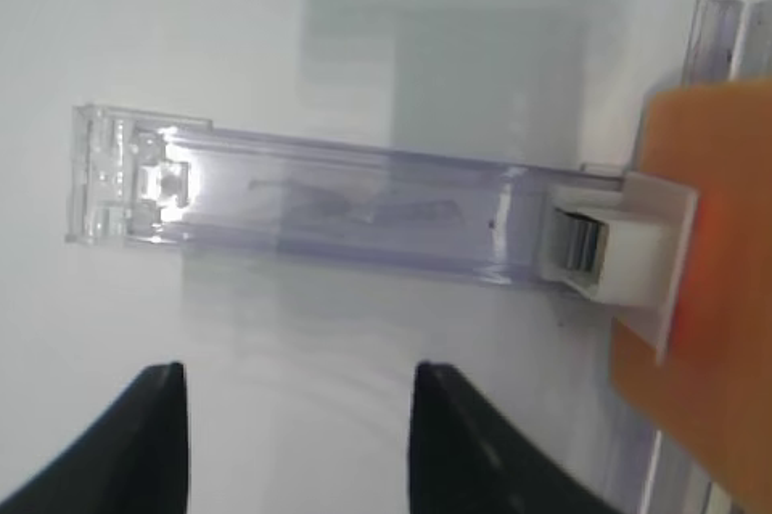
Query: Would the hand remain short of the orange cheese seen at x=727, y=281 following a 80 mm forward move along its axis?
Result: No.
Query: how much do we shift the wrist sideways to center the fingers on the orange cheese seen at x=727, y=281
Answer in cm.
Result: 8.6 cm right.
